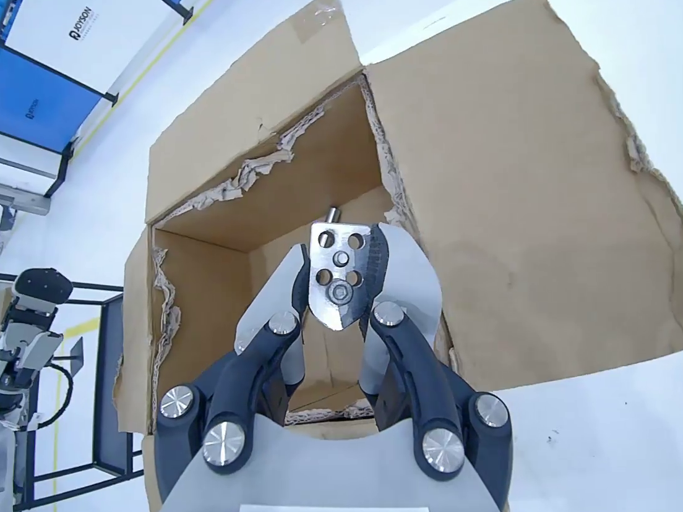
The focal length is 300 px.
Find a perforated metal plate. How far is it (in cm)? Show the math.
Location: (338, 279)
Edges: (336, 330), (340, 223)
Apparent span = √((340 − 336)² + (330 − 223)²) = 107 px
Actual span ≈ 4.1 cm
Depth = focal length × actual span ÷ apparent span = 300 × 4.1 ÷ 107 = 11.5 cm
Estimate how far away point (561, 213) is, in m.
0.145
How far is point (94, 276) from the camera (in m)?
2.413
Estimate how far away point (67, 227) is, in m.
3.039
